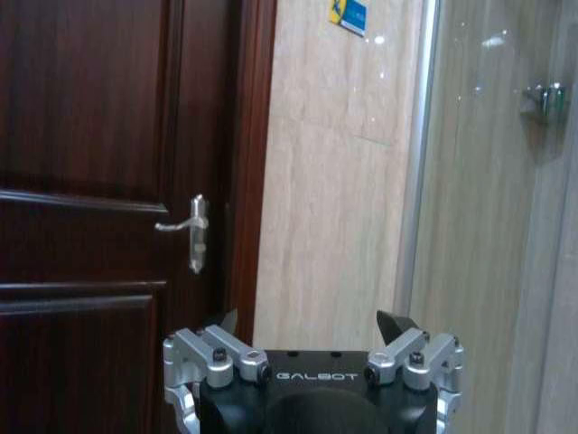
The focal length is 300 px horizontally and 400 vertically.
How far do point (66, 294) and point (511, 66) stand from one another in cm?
111.1

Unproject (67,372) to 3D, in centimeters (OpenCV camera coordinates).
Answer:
(-49.9, 25.1, 63.6)

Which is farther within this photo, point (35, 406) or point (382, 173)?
point (382, 173)

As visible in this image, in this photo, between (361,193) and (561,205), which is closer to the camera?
(561,205)

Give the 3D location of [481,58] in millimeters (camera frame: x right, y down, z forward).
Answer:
(507, -326, 789)

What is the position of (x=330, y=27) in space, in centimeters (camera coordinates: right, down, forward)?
(9.6, -37.7, 76.7)

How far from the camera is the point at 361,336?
870 millimetres

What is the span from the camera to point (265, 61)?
67.1 centimetres

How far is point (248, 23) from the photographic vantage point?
0.66 meters

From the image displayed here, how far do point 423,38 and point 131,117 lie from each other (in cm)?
84.4

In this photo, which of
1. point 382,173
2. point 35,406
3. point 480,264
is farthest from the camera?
point 382,173

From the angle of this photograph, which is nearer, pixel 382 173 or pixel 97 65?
pixel 97 65

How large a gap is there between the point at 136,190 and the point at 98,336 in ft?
0.86

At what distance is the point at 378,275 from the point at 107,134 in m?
0.76

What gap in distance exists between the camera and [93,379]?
0.66 metres

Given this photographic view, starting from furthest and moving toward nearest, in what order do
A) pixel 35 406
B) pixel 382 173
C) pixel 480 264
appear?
pixel 382 173 → pixel 480 264 → pixel 35 406

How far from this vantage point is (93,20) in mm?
607

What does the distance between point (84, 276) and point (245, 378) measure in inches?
26.79

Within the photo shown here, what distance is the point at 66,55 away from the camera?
0.59 m

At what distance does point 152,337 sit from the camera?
0.71 m

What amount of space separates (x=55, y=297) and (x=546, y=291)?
1053 millimetres

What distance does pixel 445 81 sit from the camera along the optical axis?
873 millimetres

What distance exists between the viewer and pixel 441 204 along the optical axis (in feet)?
2.79
